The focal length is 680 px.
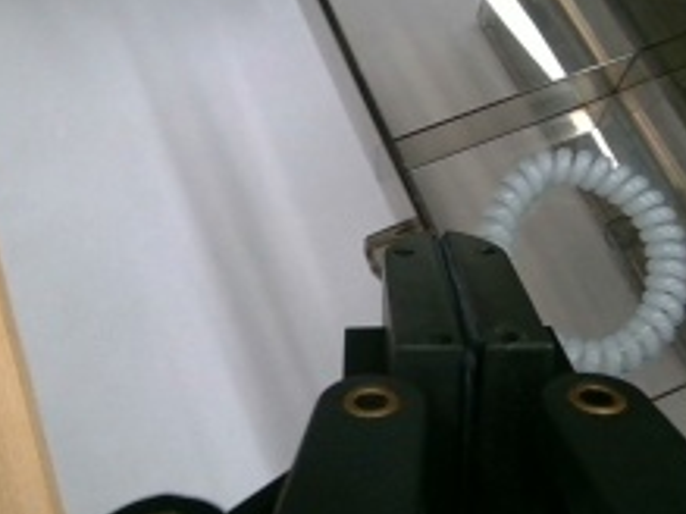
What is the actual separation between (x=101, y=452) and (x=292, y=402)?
5.9cm

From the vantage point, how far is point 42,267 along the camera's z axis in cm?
23.1

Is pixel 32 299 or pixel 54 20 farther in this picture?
pixel 54 20

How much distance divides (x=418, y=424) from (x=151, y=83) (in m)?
0.219

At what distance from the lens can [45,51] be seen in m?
0.260

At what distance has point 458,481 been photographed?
0.259 feet

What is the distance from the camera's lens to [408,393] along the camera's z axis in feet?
0.234

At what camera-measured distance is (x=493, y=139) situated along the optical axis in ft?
0.798

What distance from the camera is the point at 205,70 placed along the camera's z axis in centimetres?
25.7

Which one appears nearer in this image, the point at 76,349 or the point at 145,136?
the point at 76,349

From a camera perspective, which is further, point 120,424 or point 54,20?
point 54,20

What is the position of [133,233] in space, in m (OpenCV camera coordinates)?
(-0.071, -0.008, 0.235)

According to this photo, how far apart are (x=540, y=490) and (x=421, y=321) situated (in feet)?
0.075

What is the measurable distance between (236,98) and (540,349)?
201mm

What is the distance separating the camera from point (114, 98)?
253mm

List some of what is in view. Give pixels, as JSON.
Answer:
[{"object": "white coil ring", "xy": [587, 252]}]

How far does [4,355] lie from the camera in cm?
24.0

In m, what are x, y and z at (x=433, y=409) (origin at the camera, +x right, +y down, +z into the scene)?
(0.010, 0.017, 0.077)
